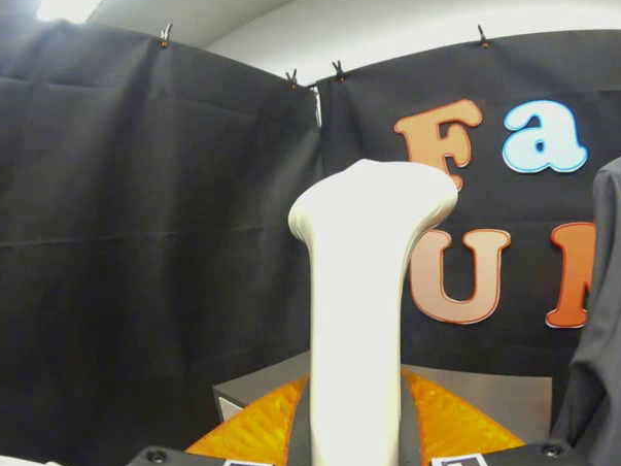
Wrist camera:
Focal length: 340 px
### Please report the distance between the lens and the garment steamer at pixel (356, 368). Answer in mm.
108

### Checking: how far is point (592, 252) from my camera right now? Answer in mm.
620

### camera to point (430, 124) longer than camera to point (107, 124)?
Yes

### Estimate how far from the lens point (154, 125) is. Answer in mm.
740

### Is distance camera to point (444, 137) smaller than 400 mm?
No

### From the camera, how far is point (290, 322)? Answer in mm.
1053

